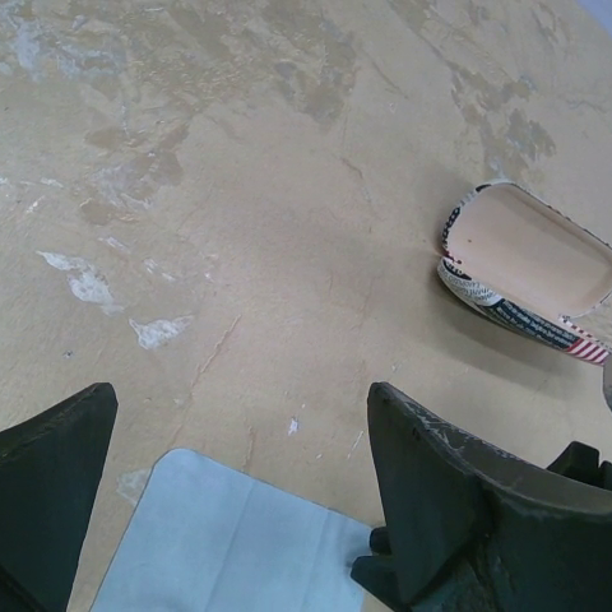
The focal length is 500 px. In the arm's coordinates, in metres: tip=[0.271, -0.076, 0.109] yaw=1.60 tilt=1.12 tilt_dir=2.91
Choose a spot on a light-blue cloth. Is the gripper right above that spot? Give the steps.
Light-blue cloth: at (217, 541)
Spot straight below the gripper: (151, 403)
Offset right in the picture ≈ 0.035 m
Offset up in the picture ≈ -0.064 m
Picture right, in the arm's axes = (cos(yaw), sin(yaw)) = (cos(1.60), sin(1.60)) = (-0.029, 1.000)
Picture up, in the arm's axes = (-sin(yaw), cos(yaw)) = (-1.000, -0.029)
Move = offset right × picture right + offset up × picture up = 0.035 × (-0.029, 1.000) + (-0.064) × (-1.000, -0.029) = (0.063, 0.037) m
Target = tip + move = (0.271, -0.076) + (0.063, 0.037) = (0.334, -0.039) m
Length of the move = √(0.063² + 0.037²) = 0.073 m
Lined up (within 0.02 m)? 0.073 ≥ 0.02, so no
